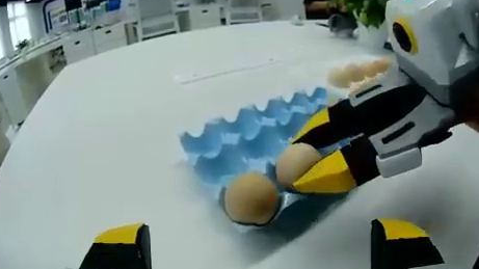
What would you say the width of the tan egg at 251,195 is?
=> 0.041 metres
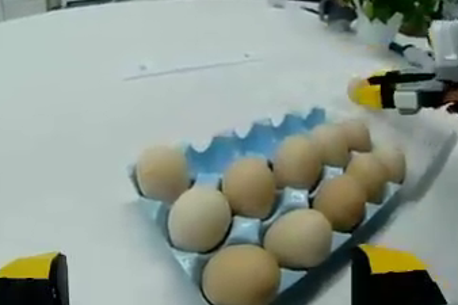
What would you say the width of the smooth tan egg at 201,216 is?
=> 0.040 metres
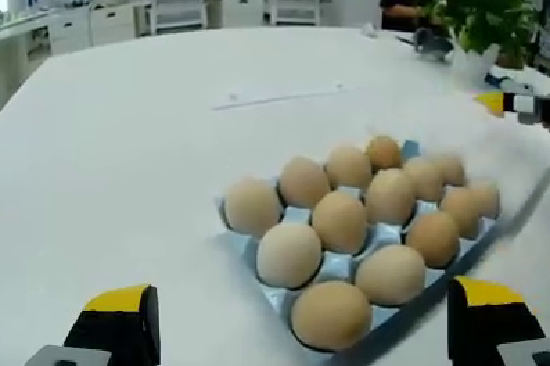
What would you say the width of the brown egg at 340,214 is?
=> 0.038 metres
